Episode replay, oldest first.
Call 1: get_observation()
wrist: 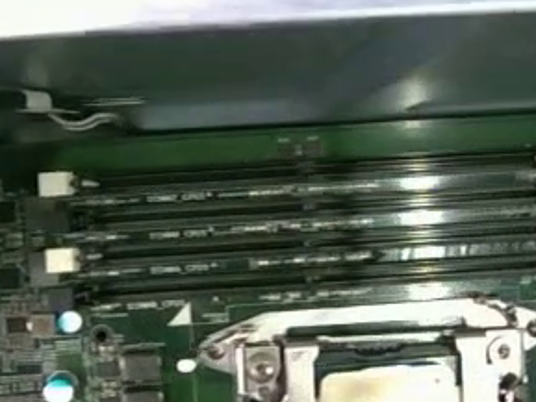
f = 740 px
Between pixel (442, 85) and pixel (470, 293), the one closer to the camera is pixel (442, 85).
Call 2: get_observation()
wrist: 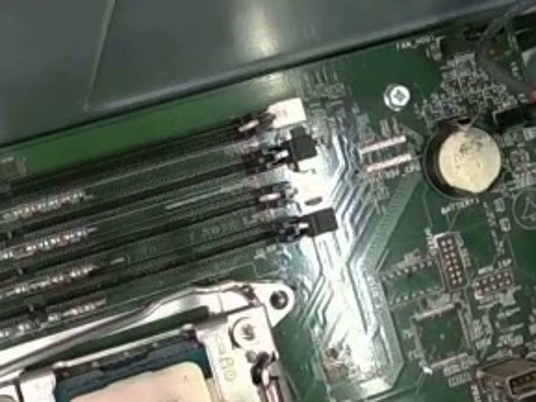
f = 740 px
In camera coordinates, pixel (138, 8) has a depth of 11.2 centimetres.
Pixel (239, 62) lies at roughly 19.1 centimetres from the camera.
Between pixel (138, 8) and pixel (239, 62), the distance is 8.0 centimetres.
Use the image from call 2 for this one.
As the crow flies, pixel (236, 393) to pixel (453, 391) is 6.9 centimetres.
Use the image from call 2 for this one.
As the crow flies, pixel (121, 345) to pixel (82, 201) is 4.1 centimetres.
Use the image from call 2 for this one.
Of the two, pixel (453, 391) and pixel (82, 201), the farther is pixel (453, 391).
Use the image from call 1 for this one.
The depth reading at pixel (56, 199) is 19.0 centimetres.
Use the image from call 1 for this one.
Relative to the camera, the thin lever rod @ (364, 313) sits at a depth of 21.7 centimetres.
